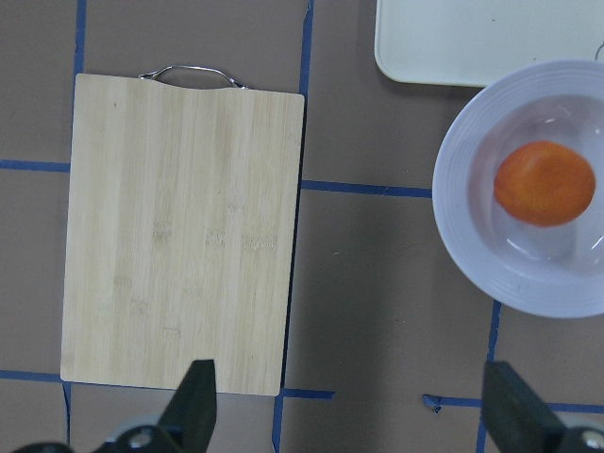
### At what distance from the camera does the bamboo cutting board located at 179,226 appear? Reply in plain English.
That's 47.7 centimeters.

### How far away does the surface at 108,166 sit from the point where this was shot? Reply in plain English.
47.1 centimeters or so.

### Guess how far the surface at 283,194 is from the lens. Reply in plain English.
47.7 centimeters, roughly.

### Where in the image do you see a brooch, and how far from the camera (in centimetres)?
I can't see the brooch here.

